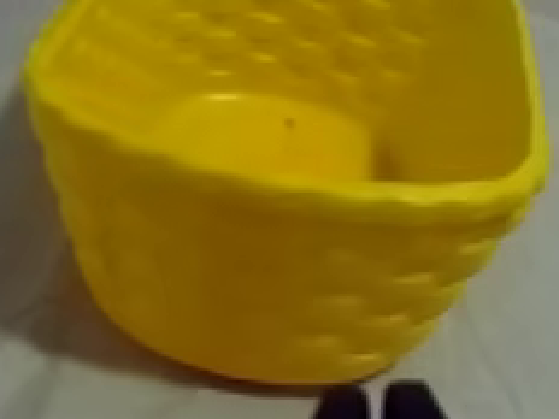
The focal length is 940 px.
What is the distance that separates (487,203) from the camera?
0.979 feet

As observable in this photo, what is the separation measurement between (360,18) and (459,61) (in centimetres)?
6.2

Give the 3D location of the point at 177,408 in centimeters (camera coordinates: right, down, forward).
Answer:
(-3.9, 7.5, 34.8)

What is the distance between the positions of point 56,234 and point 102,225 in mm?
101

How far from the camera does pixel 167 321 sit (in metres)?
0.341

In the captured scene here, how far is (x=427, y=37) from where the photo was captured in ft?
1.575

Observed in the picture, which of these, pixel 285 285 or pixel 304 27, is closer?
pixel 285 285

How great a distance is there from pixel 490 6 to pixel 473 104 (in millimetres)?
61

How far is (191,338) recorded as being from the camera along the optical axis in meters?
0.342

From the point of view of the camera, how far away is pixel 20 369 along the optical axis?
0.349 metres

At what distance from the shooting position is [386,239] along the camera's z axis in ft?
0.981

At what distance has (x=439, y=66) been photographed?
1.565ft

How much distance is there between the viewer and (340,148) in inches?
19.72

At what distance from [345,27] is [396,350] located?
205 millimetres

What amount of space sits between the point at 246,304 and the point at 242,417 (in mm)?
54

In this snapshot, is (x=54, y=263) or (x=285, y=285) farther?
(x=54, y=263)

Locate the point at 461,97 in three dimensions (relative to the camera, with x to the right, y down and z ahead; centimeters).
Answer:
(8.8, -5.5, 44.5)

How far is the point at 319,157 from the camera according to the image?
49.1 cm

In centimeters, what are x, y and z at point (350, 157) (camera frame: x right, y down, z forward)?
(3.8, -2.8, 49.6)

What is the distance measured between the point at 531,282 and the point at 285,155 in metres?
0.143

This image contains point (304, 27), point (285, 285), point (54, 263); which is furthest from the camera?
point (304, 27)

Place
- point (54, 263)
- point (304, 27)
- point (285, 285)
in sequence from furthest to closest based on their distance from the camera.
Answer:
point (304, 27), point (54, 263), point (285, 285)
